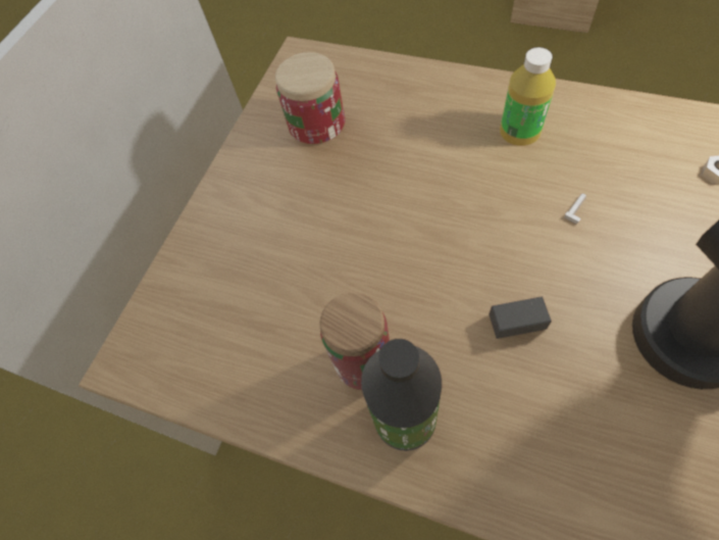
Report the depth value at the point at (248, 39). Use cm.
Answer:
231 centimetres
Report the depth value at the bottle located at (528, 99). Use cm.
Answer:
64 centimetres
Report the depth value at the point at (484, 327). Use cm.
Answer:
60 centimetres
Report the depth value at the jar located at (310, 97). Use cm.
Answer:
68 centimetres
